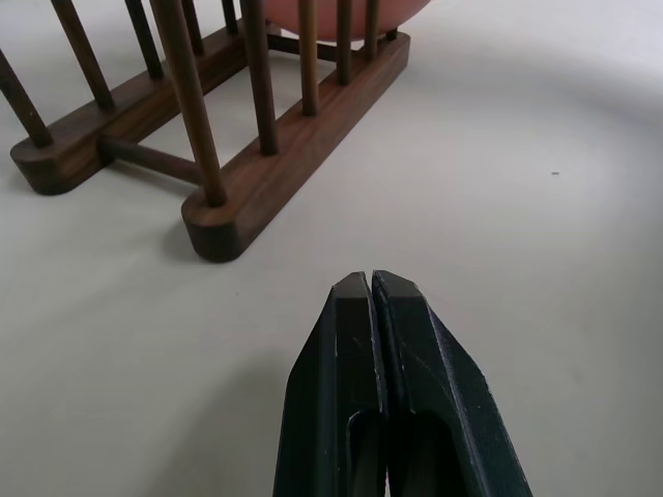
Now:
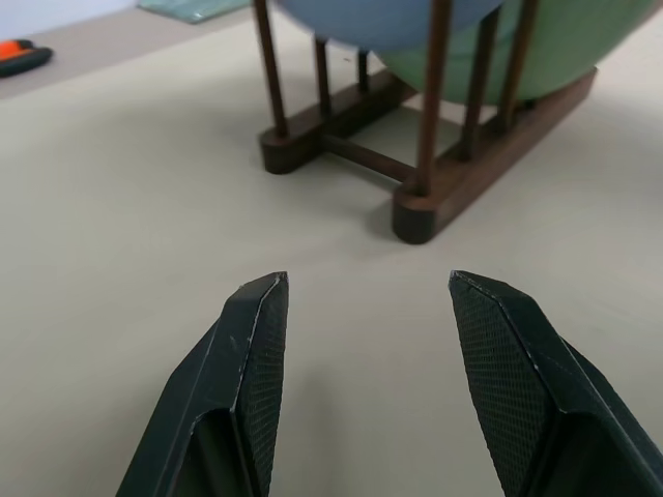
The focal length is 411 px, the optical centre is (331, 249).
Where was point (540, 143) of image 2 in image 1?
[357, 121]
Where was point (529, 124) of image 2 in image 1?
[341, 103]
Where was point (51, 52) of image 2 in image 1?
out of view
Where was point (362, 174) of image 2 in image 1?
[160, 182]
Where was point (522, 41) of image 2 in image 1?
[307, 13]
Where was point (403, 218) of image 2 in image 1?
[199, 237]
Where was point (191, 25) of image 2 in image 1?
out of view
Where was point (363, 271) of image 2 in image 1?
[157, 311]
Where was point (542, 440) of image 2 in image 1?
on the gripper
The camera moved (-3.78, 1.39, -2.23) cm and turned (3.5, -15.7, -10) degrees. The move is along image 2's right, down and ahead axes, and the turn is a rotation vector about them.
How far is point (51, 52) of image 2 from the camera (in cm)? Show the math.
In image 1: out of view, so can't triangulate
Depth by eye ≈ 41.0 cm
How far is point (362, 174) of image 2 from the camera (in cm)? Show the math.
In image 1: (160, 182)
Lens distortion: small
Without the rotation = (160, 182) rotated by (-3.5, 15.7, 10) degrees = (293, 194)
Disparity in x = 293 − 362 = -69 px
Pixels from centre = 293 − 331 = -38 px
Depth = (focal length × move right − pixels from centre × move ahead) / disparity = (411 × (-3.78) − (-38) × (-2.23)) / (-69) = (-1553.58 − 84.74) / (-69) = -1638.32 / (-69) = 23.7 cm
